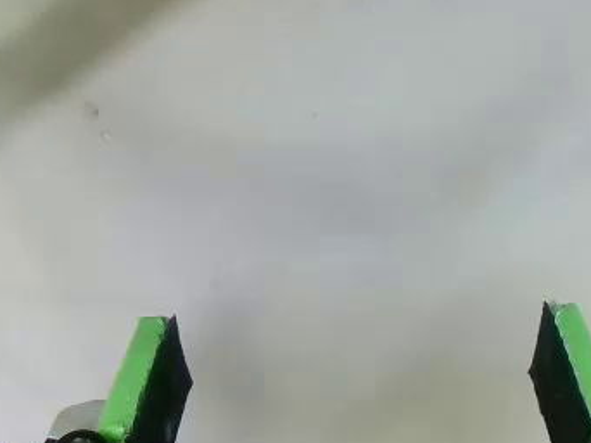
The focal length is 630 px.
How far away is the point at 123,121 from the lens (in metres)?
0.261

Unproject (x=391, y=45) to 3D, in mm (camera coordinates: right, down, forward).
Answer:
(37, -68, 236)

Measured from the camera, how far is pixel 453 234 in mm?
232

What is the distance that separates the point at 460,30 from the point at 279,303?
129 millimetres

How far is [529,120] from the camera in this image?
22.4cm

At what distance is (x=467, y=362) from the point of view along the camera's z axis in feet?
0.758

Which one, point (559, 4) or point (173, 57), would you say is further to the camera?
point (173, 57)

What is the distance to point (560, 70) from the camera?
22.1 centimetres

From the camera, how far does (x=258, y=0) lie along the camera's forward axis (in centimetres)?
24.7

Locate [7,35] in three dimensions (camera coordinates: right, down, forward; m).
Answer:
(-0.142, -0.087, 0.275)

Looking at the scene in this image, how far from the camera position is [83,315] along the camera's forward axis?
0.266 m

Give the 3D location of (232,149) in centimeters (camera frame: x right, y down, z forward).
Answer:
(-2.6, -2.9, 25.0)

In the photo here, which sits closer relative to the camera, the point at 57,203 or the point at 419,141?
the point at 419,141

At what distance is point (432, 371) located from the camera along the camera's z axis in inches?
9.21

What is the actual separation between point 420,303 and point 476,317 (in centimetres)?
2.2

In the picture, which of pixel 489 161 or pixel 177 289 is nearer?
pixel 489 161

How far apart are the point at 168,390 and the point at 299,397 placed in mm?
124

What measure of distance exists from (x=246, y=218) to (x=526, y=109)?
0.385ft

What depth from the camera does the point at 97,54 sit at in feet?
0.864

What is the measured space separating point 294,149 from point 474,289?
8.8 centimetres

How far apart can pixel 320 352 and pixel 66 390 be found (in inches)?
4.75
